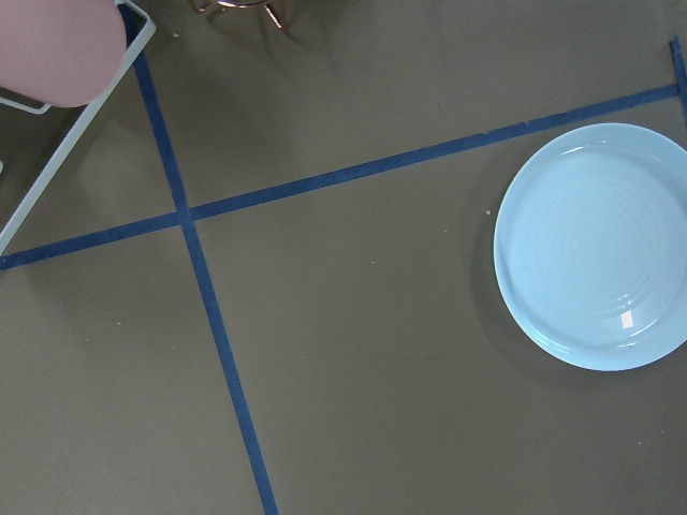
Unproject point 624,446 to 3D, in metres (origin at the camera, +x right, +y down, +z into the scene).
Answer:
(0.222, 0.148, 0.395)

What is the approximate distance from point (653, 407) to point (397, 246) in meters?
0.244

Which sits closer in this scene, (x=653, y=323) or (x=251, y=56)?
(x=251, y=56)

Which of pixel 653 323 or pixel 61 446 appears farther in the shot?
pixel 653 323

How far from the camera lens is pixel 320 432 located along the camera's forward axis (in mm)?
371

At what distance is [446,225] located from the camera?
0.370 m

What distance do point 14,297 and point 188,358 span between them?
12.6 cm

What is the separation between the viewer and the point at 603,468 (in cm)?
39.4

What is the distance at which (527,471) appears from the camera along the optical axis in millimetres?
388

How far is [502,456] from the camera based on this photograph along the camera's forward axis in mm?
386

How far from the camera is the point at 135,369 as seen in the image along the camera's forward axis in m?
0.355

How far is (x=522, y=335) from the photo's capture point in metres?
0.381

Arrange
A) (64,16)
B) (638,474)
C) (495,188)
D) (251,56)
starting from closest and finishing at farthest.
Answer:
(64,16)
(251,56)
(495,188)
(638,474)

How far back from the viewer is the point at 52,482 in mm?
355

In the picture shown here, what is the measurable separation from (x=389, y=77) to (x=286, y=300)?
6.97 inches

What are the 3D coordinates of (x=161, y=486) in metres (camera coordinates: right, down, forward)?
(-0.133, 0.165, 0.362)

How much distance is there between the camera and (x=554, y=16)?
367 millimetres

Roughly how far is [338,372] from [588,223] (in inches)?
8.66

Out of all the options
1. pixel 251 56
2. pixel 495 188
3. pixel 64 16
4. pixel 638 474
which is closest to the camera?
pixel 64 16

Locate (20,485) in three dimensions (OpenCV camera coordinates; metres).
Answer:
(-0.230, 0.160, 0.353)

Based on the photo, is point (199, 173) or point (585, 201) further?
point (585, 201)

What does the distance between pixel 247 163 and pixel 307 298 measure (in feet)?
0.347

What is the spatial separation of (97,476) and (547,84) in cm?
43.6
